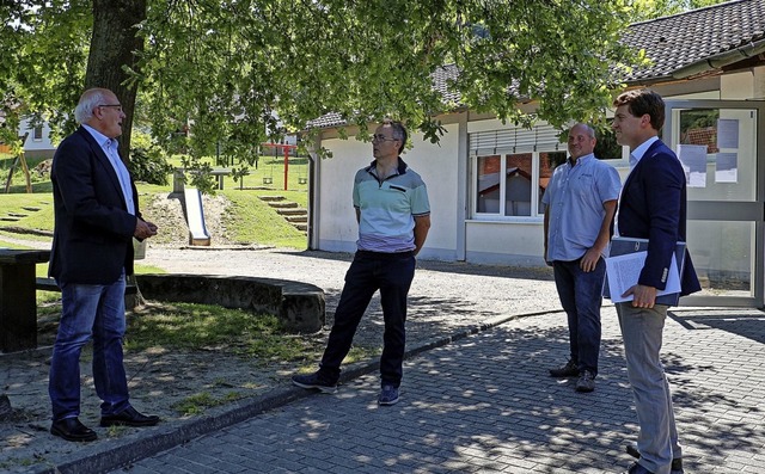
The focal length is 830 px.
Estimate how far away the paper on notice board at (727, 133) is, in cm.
1101.6
